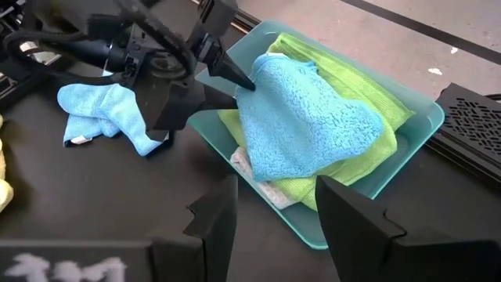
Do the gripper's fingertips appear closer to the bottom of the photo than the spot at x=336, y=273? No
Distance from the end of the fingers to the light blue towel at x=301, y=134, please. ~151 millimeters
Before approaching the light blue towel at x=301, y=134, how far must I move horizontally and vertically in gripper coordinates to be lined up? Right: 39 millimeters, then down: 26 millimeters
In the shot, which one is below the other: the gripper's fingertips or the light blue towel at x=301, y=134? The gripper's fingertips
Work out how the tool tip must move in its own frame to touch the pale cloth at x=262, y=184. Right: 1 millimeter, then down: 84 millimeters, then forward: 146 millimeters
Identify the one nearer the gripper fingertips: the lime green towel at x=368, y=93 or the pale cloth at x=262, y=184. The pale cloth
